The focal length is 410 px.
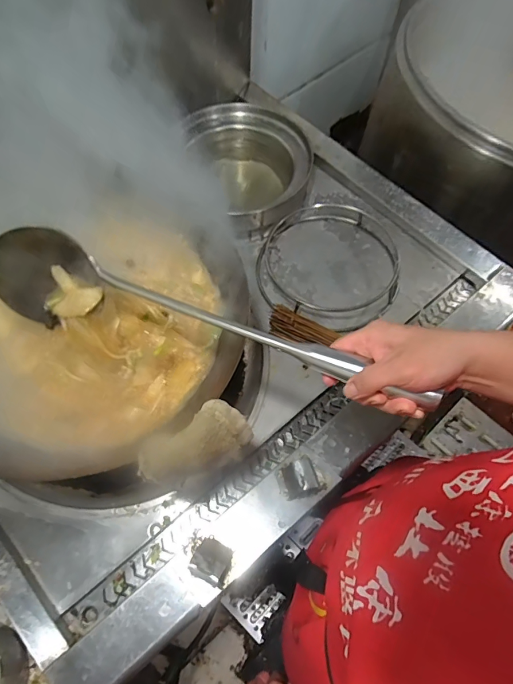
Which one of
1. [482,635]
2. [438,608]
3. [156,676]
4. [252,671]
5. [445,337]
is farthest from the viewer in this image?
[252,671]

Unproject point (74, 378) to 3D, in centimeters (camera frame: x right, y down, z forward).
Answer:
(-26.4, 5.7, 57.7)

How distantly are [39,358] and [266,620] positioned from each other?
3.453 feet

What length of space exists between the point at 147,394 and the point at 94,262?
18.2cm

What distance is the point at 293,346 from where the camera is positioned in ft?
1.35

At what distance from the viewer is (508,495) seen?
27.2cm

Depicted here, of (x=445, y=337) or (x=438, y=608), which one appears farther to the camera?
(x=445, y=337)

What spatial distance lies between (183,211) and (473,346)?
0.39 m

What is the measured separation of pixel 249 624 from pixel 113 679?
32.71 inches

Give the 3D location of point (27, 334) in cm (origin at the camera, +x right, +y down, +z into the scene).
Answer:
(-33.7, -0.5, 59.4)

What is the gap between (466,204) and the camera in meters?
0.92

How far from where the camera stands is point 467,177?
883mm

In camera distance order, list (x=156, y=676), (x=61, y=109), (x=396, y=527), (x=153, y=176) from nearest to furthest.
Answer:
1. (x=396, y=527)
2. (x=61, y=109)
3. (x=153, y=176)
4. (x=156, y=676)

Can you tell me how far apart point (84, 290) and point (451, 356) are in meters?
0.45

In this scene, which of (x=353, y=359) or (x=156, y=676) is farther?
(x=156, y=676)

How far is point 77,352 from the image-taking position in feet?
1.95

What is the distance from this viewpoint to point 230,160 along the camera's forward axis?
3.233 feet

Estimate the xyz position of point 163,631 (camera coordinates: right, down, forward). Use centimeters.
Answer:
(-12.6, 39.1, 48.1)

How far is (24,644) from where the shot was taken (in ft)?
1.53

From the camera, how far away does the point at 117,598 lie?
533mm

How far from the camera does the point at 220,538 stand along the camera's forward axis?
1.896 ft

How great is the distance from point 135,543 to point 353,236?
0.72 metres
